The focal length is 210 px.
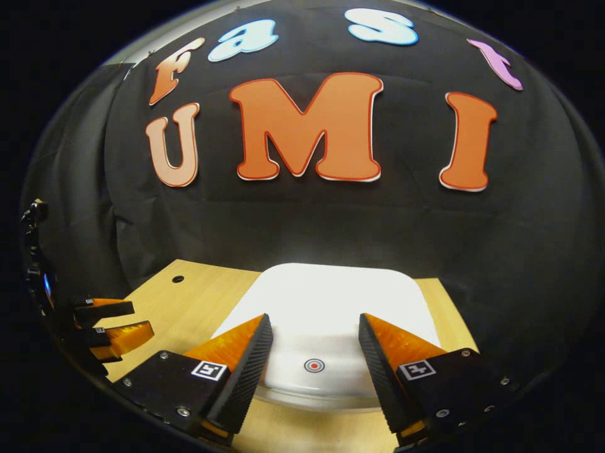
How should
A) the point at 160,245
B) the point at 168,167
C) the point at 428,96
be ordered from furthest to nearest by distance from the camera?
the point at 160,245
the point at 168,167
the point at 428,96

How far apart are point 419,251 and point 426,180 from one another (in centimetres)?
23.9

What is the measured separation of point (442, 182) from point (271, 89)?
464 mm

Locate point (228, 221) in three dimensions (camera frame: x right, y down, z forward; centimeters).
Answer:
(-23.0, -2.0, 59.5)

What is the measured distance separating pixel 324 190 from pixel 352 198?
6.9 centimetres

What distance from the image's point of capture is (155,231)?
698 millimetres

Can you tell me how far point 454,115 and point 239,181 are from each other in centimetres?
56.9

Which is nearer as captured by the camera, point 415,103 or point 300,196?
point 415,103

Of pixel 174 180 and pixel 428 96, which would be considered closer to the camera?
pixel 428 96

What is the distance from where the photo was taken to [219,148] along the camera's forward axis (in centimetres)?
46.1

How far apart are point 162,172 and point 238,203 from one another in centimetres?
34.6

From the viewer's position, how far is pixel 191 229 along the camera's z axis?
66.7 cm

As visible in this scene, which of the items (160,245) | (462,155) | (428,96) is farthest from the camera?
(160,245)

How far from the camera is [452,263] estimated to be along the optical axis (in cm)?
49.2

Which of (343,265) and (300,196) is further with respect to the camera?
(343,265)

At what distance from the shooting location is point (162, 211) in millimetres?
665

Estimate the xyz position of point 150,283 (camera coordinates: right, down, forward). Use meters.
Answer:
(-0.621, 0.253, 0.610)

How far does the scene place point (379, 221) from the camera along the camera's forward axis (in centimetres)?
47.8

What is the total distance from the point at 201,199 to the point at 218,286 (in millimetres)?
336

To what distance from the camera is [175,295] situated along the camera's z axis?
56.1 cm

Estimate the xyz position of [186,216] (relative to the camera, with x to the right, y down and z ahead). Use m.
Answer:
(-0.415, -0.045, 0.634)

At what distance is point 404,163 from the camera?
0.39 metres

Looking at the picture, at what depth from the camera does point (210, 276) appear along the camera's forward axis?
0.68 metres
